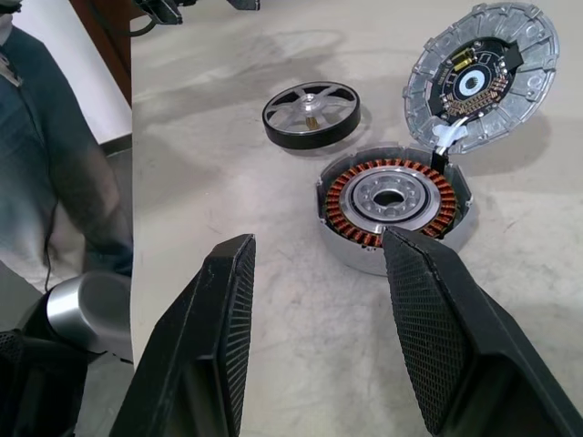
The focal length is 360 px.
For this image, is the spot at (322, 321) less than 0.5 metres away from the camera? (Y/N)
Y
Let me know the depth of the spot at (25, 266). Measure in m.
about 0.766 metres
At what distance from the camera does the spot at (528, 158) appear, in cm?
about 24.0 centimetres
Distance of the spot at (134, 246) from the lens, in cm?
about 26.9 centimetres
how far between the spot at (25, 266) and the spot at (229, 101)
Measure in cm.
about 67.6 centimetres
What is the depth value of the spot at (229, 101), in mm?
about 383 millimetres
